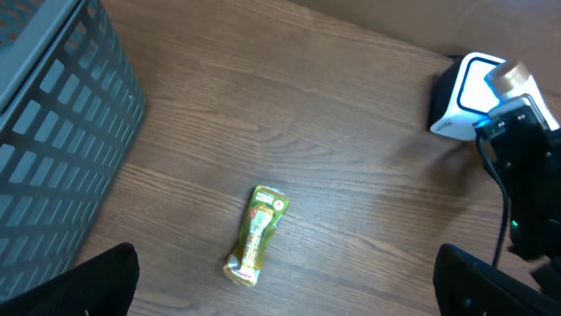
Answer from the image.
Measured against the claw, the grey slatted basket at column 73, row 108 lies left.
Measured against the claw, the green packet at column 267, row 206 lies left.
Counting only the direction the gripper points, the grey slatted basket at column 73, row 108 is ahead of the jaw tips by 0.18 m.
Along the gripper's pointing direction, the green packet at column 267, row 206 lies ahead of the fingertips by 0.26 m.
